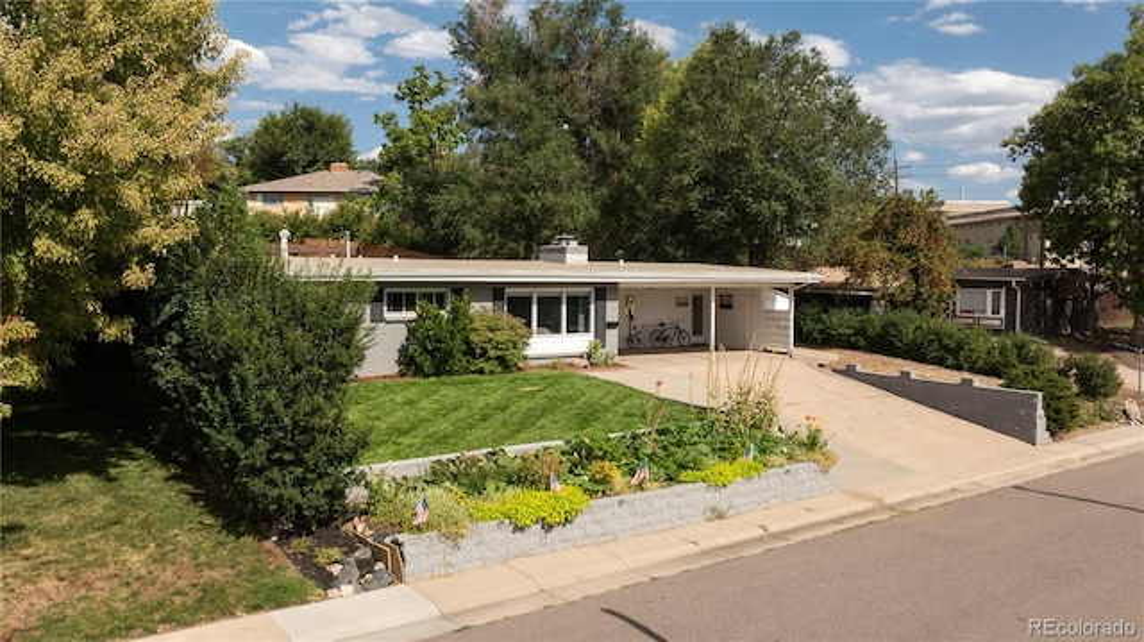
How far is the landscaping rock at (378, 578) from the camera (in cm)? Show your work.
Opposite edges: (362, 590), (386, 568)
Physical size ≈ 32.3 cm
Size in pixels = sqrt((386 - 362)^2 + (590 - 568)^2) = 33 px
Focal length ≈ 840 px
Depth = focal length * physical size / size in pixels = 840 * 32.3 / 33 = 822.2 cm
